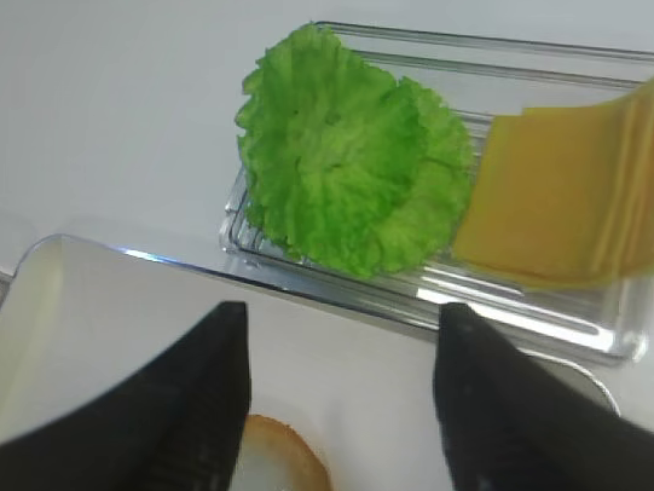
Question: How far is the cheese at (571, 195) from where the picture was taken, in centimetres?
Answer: Approximately 26.4 cm.

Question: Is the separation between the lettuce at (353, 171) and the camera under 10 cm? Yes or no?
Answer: No

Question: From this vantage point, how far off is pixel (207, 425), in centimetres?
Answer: I'd estimate 9.2 cm.

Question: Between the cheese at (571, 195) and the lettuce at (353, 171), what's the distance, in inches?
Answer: It comes to 4.3 in.

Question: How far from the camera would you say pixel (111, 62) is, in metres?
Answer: Maybe 0.454 m.

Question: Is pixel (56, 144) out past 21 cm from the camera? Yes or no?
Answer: Yes

